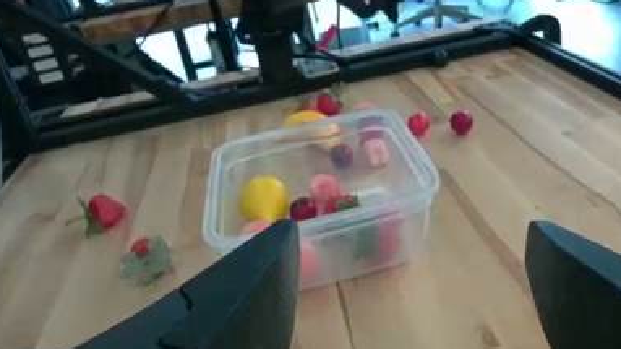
Can you tell me the distance from the gripper's fingers to the lemon at (266, 195)?
A: 695 mm
B: 347 mm
C: 173 mm
-> B
